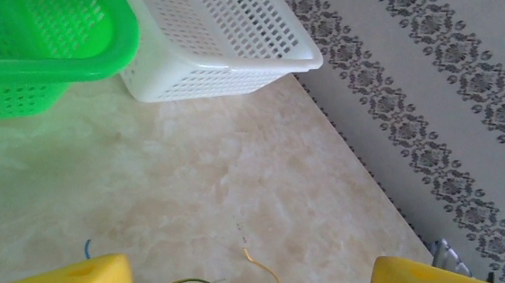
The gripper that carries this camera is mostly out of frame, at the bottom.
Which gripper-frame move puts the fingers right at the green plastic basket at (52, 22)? 6.7 inches to the left; 1.4 inches up; 9.6 inches forward
